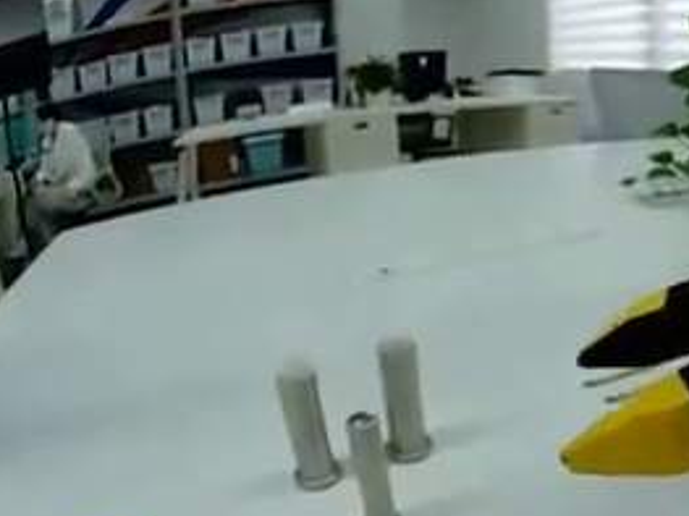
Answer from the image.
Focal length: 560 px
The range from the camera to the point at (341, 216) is 31.4 inches.
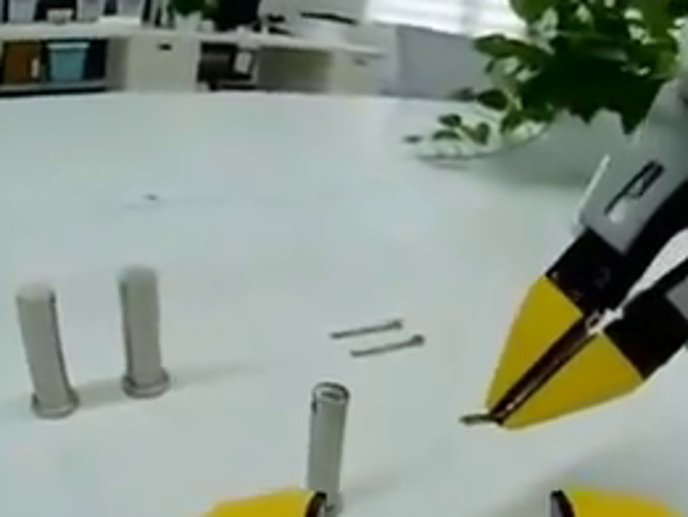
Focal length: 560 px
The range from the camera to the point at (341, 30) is 139.0 inches.
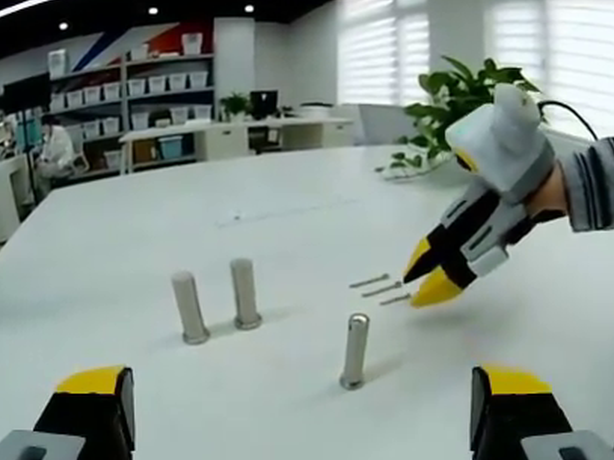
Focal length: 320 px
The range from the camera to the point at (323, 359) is 9.7 inches.
